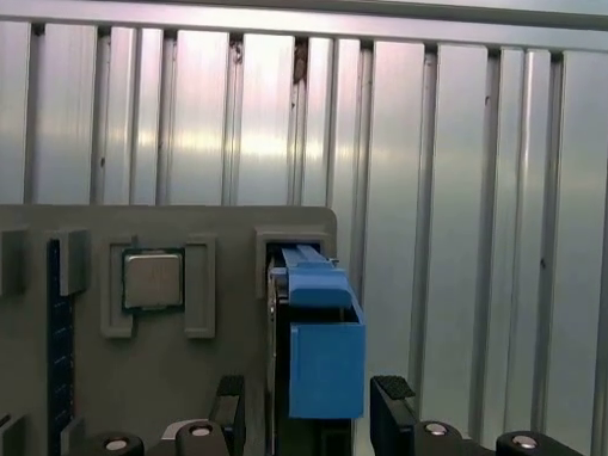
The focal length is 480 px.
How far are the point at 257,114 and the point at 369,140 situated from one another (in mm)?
70

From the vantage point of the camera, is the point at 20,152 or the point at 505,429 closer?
the point at 20,152

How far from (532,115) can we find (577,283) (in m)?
0.110

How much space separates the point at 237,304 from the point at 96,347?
0.285ft

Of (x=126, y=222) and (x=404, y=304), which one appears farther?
(x=404, y=304)

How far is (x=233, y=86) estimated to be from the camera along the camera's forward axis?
11.31 inches

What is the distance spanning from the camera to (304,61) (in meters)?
0.290

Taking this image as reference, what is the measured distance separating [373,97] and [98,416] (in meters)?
0.253

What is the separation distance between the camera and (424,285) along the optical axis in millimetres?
300

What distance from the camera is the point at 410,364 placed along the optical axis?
11.83 inches

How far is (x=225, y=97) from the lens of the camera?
284 millimetres

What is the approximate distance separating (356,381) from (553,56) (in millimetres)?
269

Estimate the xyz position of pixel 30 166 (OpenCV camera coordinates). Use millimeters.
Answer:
(-167, -37, 278)

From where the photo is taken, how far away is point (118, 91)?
27.9 cm

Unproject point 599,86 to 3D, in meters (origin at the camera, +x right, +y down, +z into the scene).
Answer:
(0.185, -0.089, 0.302)

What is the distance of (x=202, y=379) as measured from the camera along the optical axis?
0.280m

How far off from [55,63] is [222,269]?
0.527 feet

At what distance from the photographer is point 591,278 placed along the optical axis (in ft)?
1.007

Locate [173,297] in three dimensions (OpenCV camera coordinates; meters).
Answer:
(-0.075, 0.040, 0.270)

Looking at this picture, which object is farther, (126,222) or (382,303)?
(382,303)

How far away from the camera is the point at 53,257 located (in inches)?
9.74
